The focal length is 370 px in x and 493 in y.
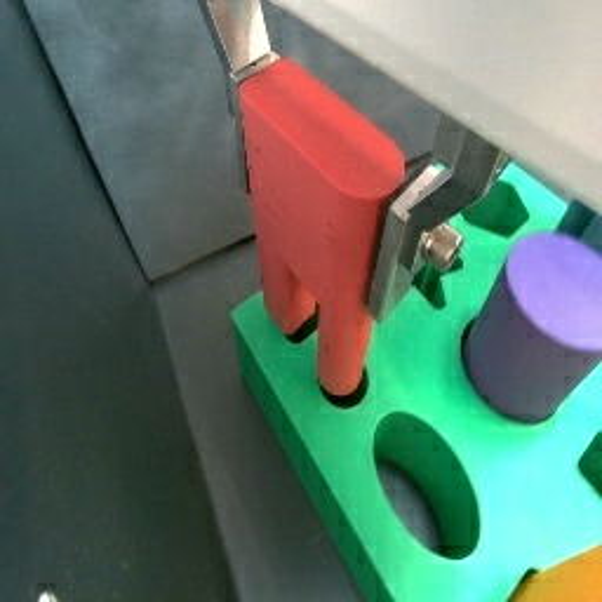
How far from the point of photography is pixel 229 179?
296 mm

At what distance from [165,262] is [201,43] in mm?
127

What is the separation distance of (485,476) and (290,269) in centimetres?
11.6

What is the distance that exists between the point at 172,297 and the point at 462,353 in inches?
8.11

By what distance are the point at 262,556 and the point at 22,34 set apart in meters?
0.28

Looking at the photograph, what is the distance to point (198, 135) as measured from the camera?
0.28 metres

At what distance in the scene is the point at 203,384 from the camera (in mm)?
250

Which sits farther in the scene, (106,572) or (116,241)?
(116,241)

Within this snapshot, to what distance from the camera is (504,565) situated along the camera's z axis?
6.02 inches

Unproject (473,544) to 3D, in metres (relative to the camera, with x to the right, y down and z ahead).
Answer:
(0.080, 0.080, 0.162)

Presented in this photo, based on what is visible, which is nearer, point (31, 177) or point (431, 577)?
point (431, 577)

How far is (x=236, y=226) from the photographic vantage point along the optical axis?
0.30 metres

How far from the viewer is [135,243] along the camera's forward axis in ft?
0.91

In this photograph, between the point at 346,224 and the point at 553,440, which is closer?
the point at 346,224

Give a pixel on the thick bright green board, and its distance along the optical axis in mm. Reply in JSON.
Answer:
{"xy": [306, 436], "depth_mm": 180}

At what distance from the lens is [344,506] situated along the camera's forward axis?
0.17m

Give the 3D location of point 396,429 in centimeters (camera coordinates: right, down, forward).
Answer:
(5.5, 5.0, 19.6)

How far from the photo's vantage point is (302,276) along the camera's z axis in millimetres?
155
